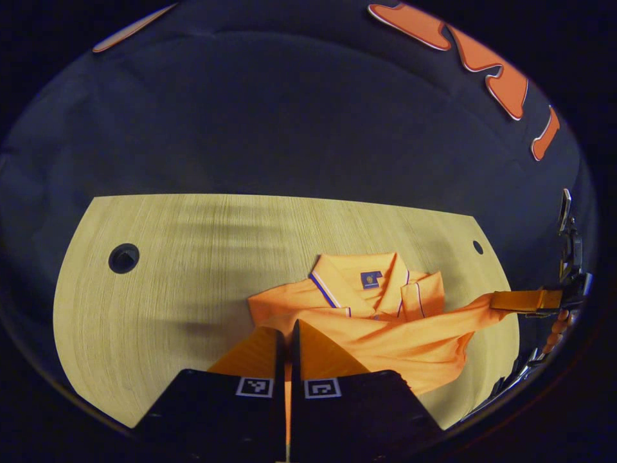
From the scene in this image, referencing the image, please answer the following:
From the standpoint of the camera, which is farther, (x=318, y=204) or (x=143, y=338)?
(x=318, y=204)

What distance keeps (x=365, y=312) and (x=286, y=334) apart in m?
0.176

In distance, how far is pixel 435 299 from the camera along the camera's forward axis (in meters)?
0.315

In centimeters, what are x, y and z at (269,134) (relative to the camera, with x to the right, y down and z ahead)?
(-5.0, -15.2, 25.1)

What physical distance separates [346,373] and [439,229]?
1.801 feet

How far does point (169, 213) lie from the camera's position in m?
0.293

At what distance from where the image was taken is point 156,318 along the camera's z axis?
0.182 m

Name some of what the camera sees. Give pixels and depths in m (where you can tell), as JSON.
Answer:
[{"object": "orange polo shirt", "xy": [392, 334]}, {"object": "wooden table", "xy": [166, 302], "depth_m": 0.202}]

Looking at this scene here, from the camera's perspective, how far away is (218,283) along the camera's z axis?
245mm

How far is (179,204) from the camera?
1.027 feet

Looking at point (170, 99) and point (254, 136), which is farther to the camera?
point (254, 136)

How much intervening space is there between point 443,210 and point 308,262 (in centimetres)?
51.5

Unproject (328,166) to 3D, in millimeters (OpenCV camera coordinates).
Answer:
(35, -124, 330)

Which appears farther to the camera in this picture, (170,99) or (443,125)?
(443,125)

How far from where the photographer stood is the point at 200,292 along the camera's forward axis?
0.228 m

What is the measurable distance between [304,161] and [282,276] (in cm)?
20.3

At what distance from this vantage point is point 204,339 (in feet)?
0.622

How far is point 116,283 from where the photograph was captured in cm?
18.5
